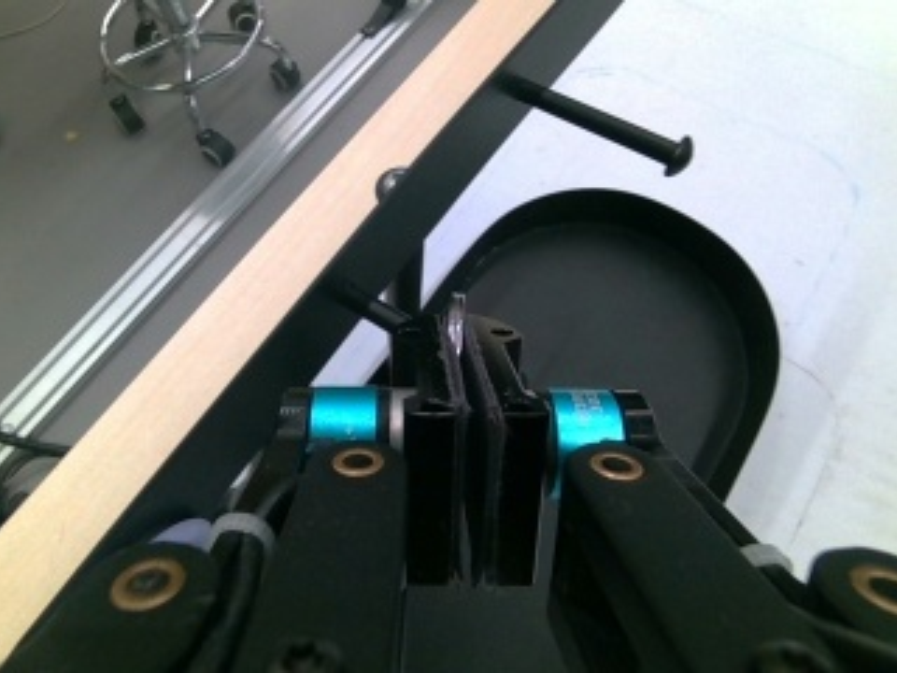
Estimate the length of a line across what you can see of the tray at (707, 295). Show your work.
Actual span ≈ 15.2 cm
Opposite edges: (491, 227), (769, 396)
Span in the image = sqrt((769 - 491)^2 + (396 - 227)^2) = 325 px
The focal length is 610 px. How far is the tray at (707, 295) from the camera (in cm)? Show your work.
Distance from the camera = focal length * actual span / span in the image = 610 * 15.2 / 325 = 28.5 cm
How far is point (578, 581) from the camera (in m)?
0.07
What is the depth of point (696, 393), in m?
0.30
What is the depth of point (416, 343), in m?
0.11
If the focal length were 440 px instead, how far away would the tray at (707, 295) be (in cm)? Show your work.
Distance from the camera = focal length * actual span / span in the image = 440 * 15.2 / 325 = 20.6 cm
